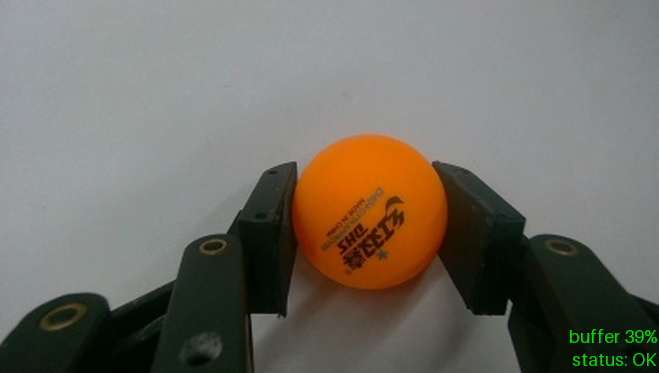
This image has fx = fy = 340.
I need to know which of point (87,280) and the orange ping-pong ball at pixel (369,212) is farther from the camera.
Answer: Point (87,280)
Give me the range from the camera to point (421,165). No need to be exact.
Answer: 7 cm
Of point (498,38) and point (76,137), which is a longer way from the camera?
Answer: Point (498,38)
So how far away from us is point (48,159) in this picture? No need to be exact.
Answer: 12 cm
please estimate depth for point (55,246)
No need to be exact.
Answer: 11 cm
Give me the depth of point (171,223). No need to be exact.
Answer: 11 cm
